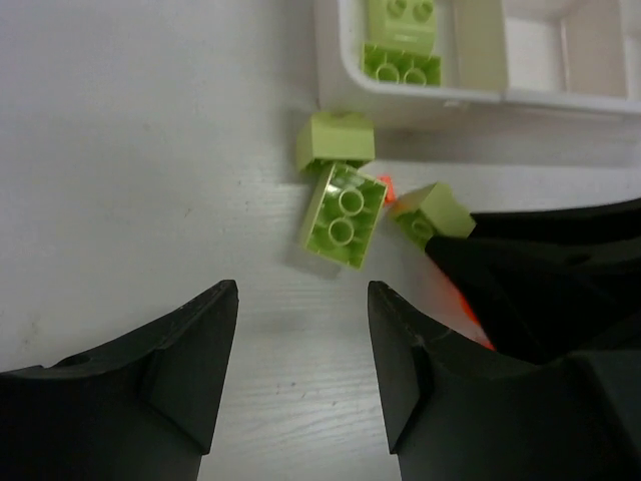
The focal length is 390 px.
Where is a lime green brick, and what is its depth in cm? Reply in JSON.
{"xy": [348, 199], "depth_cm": 19.8}
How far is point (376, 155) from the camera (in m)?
0.225
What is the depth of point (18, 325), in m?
0.169
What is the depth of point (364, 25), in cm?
22.5
